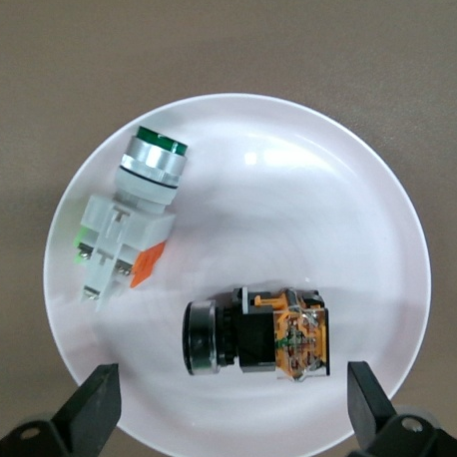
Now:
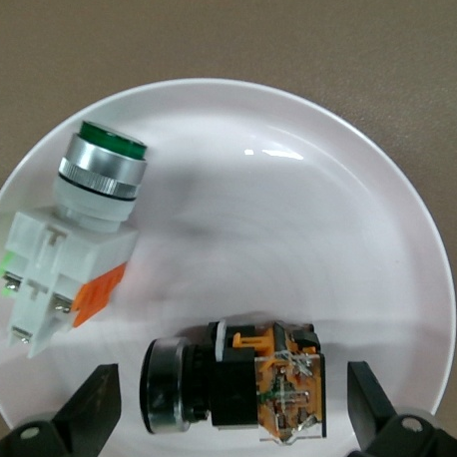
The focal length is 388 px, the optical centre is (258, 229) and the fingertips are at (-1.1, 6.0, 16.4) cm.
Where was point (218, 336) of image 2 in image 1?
[243, 296]
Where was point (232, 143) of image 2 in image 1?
[253, 144]
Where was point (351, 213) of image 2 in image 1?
[348, 200]
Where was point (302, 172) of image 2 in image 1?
[309, 166]
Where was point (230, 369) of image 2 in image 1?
[254, 320]
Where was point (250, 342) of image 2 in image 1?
[268, 302]
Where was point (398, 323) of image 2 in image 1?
[386, 290]
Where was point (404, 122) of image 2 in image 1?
[389, 127]
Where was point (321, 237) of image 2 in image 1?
[324, 220]
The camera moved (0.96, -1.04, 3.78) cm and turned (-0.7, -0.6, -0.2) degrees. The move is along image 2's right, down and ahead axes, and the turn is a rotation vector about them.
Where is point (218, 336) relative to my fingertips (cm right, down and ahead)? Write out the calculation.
Match in image 1: (243, 296)
Lens distortion: small
Corrected for the turn = (243, 296) rotated by (0.7, 0.6, 0.2) degrees = (247, 291)
Shift in y = 291 - 336 = -45 px
Pixels from centre = 291 - 229 = 62 px
Depth = (focal length · move down - pixels from centre · move ahead) / shift = (388 · (-1.04) - 62 · 3.78) / (-45) = (-403.52 - 234.36) / (-45) = -637.88 / (-45) = 14.2 cm
Right of the camera = (x - centre x) · depth / focal length = (218 - 258) · 14.2 / 388 = -1.5 cm
Down from the camera = (y - centre y) · depth / focal length = (336 - 229) · 14.2 / 388 = 3.9 cm
Offset = (right, down, depth) - fingertips = (-1.5, 3.9, 14.2) - (-1.1, 6.0, 16.4) = (-0.4, -2.1, -2.2) cm
Between the fingers? no
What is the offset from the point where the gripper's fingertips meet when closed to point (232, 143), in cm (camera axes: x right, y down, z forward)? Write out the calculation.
Match in image 1: (253, 144)
Lens distortion: small
Corrected for the turn = (253, 144) rotated by (0.7, 0.6, 0.2) degrees = (257, 139)
Shift in x = 257 - 232 = 25 px
Pixels from centre = 257 - 258 = -1 px
Depth = (focal length · move right - pixels from centre · move ahead) / shift = (388 · 0.96 - (-1) · 3.78) / 25 = (372.48 - (-3.78)) / 25 = 376.26 / 25 = 15.1 cm
Right of the camera = (x - centre x) · depth / focal length = (232 - 258) · 15.1 / 388 = -1.0 cm
Down from the camera = (y - centre y) · depth / focal length = (143 - 229) · 15.1 / 388 = -3.3 cm
Offset = (right, down, depth) - fingertips = (-1.0, -3.3, 15.1) - (-1.1, 6.0, 16.4) = (0.1, -9.3, -1.3) cm
Between the fingers? no
